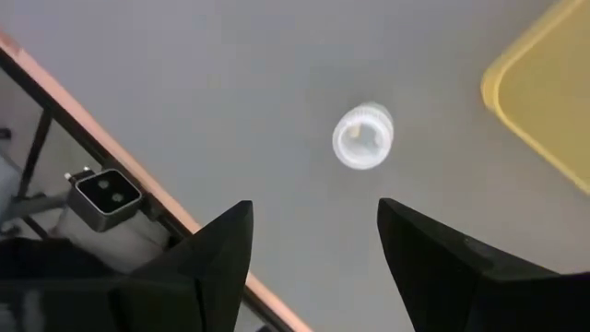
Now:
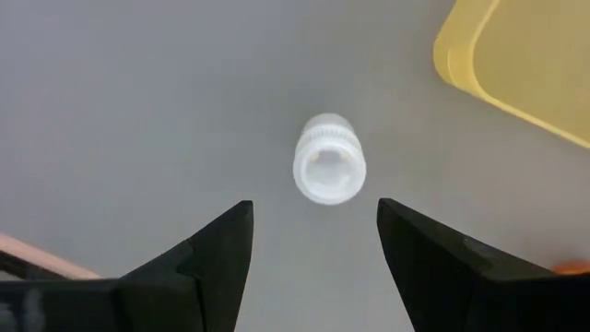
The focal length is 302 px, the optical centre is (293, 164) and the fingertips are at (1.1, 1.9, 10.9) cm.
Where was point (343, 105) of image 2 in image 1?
[391, 101]
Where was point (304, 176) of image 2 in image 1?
[341, 140]
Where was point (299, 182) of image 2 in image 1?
[335, 144]
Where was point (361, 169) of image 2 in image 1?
[387, 147]
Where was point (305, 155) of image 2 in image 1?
[348, 123]
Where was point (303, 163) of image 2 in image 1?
[344, 129]
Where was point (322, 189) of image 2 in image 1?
[351, 155]
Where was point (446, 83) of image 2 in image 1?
[484, 104]
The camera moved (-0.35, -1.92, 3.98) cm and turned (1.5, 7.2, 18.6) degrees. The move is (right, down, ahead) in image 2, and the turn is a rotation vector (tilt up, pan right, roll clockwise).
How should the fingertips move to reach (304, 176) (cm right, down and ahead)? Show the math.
In image 1: (341, 140)
Lens distortion: small
Corrected for the turn = (341, 140) rotated by (-1.5, -7.2, -18.6) degrees = (295, 140)
Parallax in y = 140 − 176 = -36 px
Pixels from centre = 140 − 164 = -24 px
Depth = (focal length × move down − pixels from centre × move ahead) ÷ parallax = (302 × (-1.92) − (-24) × 3.98) ÷ (-36) = (-579.84 − (-95.52)) ÷ (-36) = -484.32 ÷ (-36) = 13.5 cm
Right of the camera = (x − centre x) × depth ÷ focal length = (304 − 293) × 13.5 ÷ 302 = 0.5 cm
Down from the camera = (y − centre y) × depth ÷ focal length = (176 − 164) × 13.5 ÷ 302 = 0.5 cm
Offset = (right, down, depth) − fingertips = (0.5, 0.5, 13.5) − (1.1, 1.9, 10.9) = (-0.6, -1.4, 2.6) cm
Would closing now pinch that exact spot? no
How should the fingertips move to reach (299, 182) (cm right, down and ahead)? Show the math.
In image 1: (335, 144)
Lens distortion: small
Corrected for the turn = (335, 144) rotated by (-1.5, -7.2, -18.6) degrees = (290, 146)
Parallax in y = 146 − 182 = -36 px
Pixels from centre = 146 − 164 = -18 px
Depth = (focal length × move down − pixels from centre × move ahead) ÷ parallax = (302 × (-1.92) − (-18) × 3.98) ÷ (-36) = (-579.84 − (-71.64)) ÷ (-36) = -508.2 ÷ (-36) = 14.1 cm
Right of the camera = (x − centre x) × depth ÷ focal length = (299 − 293) × 14.1 ÷ 302 = 0.3 cm
Down from the camera = (y − centre y) × depth ÷ focal length = (182 − 164) × 14.1 ÷ 302 = 0.8 cm
Offset = (right, down, depth) − fingertips = (0.3, 0.8, 14.1) − (1.1, 1.9, 10.9) = (-0.8, -1.1, 3.2) cm
Would closing now pinch that exact spot? no
